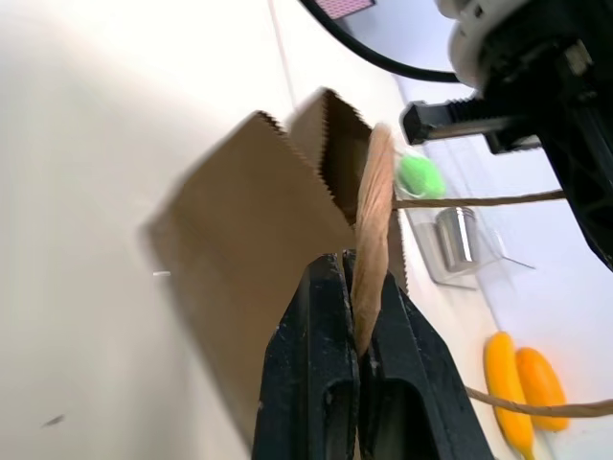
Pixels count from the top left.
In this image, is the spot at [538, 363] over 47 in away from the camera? No.
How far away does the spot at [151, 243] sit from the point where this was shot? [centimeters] 22.9 cm.
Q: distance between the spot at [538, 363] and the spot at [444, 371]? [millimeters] 605 mm.
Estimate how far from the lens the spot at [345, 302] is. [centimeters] 6.9 cm.
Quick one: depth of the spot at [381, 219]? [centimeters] 7.0 cm.
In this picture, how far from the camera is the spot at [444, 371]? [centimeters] 6.1 cm.
